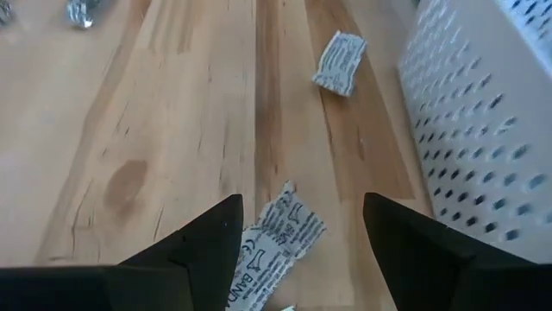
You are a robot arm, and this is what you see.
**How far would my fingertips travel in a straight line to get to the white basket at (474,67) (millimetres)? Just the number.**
88

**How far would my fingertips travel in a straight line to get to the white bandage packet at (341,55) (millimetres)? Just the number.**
141

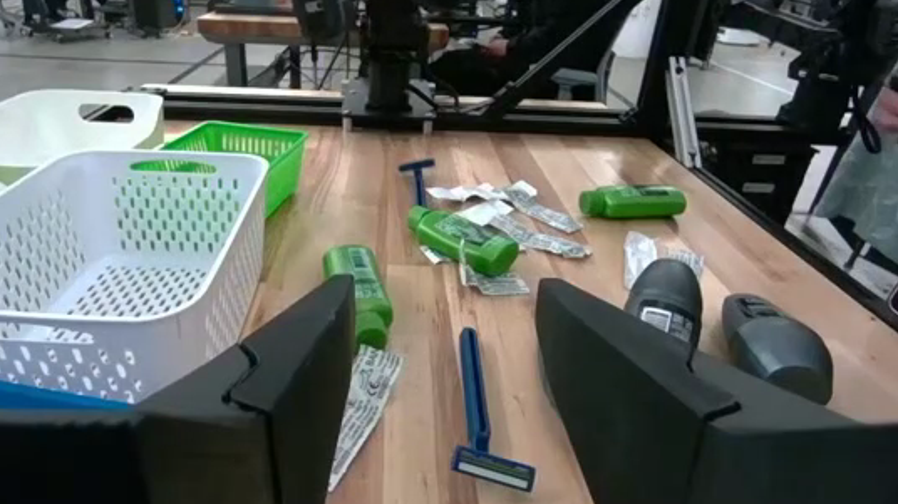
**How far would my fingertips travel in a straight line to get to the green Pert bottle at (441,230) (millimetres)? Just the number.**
316

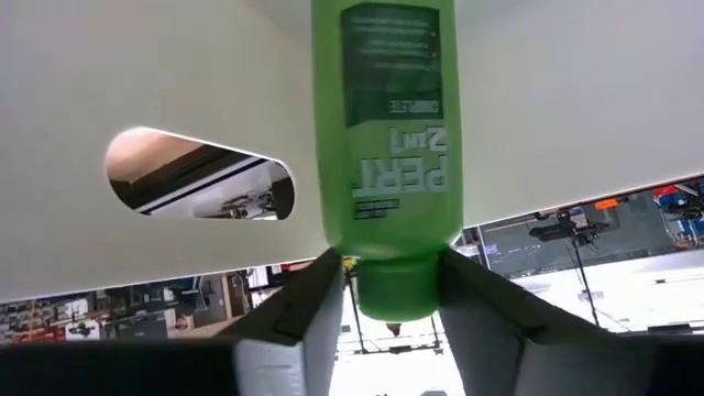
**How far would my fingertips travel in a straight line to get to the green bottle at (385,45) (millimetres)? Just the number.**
61

